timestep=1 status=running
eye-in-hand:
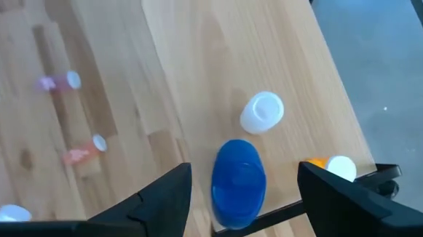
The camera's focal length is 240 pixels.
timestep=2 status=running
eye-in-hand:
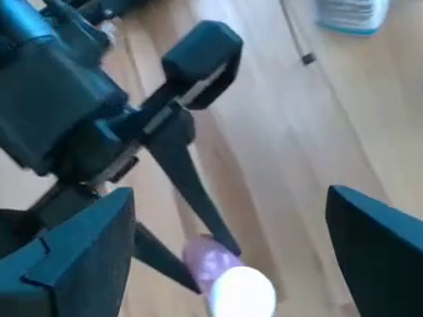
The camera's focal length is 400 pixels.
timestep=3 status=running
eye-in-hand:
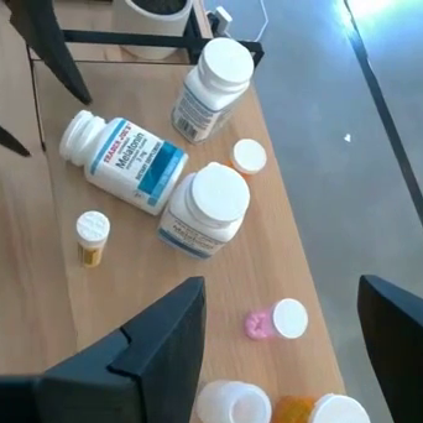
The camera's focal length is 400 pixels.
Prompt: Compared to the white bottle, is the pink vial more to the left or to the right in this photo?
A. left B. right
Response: B

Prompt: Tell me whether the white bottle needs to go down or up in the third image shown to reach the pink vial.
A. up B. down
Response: B

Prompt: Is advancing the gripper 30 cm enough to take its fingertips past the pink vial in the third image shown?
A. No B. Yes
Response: B

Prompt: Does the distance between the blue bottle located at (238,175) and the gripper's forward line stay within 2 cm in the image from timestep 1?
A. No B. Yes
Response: A

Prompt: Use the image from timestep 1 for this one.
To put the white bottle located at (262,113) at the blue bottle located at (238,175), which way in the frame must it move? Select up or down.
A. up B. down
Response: B

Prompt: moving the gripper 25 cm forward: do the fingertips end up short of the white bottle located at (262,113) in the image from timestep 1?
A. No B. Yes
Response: A

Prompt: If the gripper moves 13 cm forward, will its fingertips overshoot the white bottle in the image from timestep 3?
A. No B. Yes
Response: A

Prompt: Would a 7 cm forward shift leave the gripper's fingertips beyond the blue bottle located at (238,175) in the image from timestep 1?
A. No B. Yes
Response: B

